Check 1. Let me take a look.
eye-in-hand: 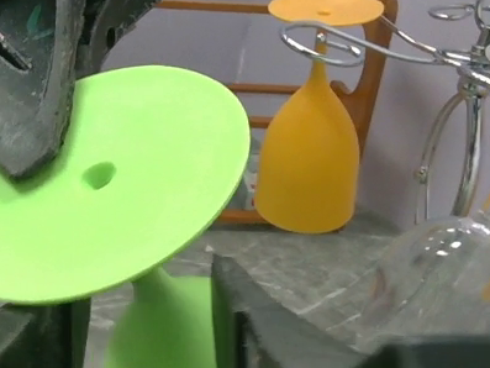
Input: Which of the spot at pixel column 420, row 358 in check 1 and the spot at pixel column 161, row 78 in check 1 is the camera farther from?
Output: The spot at pixel column 161, row 78 in check 1
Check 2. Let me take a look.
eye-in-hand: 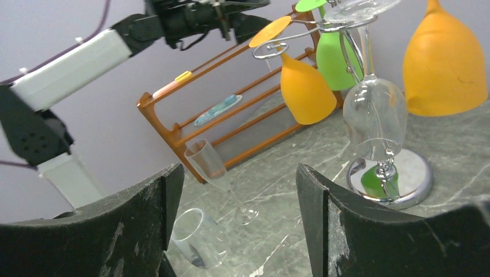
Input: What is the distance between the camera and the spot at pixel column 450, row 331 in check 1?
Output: 28.0 centimetres
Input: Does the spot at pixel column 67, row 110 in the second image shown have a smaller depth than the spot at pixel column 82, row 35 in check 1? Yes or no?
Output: No
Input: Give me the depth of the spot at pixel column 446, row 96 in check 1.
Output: 70.5 centimetres
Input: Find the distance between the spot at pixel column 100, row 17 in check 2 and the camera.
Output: 70.6 centimetres
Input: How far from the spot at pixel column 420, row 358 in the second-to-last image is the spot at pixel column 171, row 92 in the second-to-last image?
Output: 10.3 centimetres
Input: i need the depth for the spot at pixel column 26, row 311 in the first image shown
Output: 9.5 centimetres
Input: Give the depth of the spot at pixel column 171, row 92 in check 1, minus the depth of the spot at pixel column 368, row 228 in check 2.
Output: 7.0 centimetres
